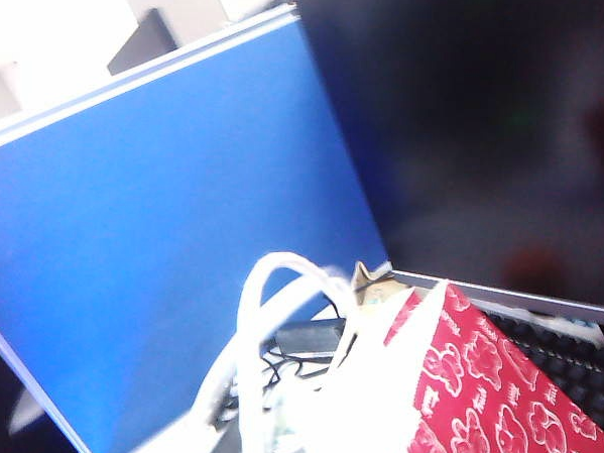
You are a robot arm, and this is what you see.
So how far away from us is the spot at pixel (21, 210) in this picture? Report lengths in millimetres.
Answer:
551 millimetres.
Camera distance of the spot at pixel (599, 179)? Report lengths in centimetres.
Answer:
30 centimetres.
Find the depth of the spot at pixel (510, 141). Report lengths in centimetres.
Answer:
33 centimetres.
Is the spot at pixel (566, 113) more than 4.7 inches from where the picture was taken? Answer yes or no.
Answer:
Yes.
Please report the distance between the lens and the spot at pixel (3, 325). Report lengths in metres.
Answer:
0.56 metres.
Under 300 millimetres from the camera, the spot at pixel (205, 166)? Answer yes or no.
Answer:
No.
